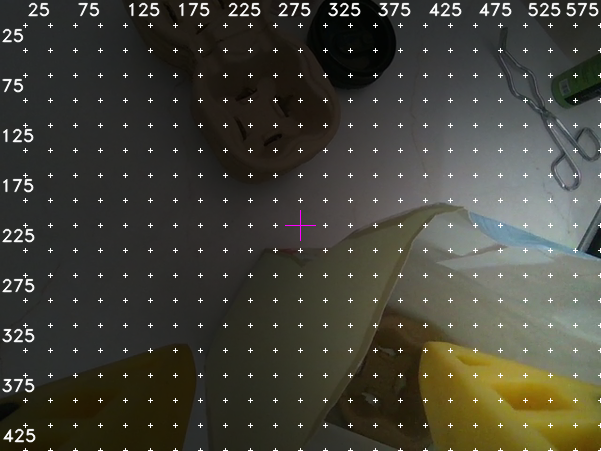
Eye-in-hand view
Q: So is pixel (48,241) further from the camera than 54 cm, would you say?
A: no
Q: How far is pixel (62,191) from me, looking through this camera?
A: 30.6 cm
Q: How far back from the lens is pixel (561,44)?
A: 53.6 cm
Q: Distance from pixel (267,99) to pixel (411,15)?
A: 24.9 cm
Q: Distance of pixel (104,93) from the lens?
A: 32.7 cm
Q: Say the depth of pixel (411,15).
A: 44.7 cm
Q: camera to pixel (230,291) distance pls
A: 33.8 cm
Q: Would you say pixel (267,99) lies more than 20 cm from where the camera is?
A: yes
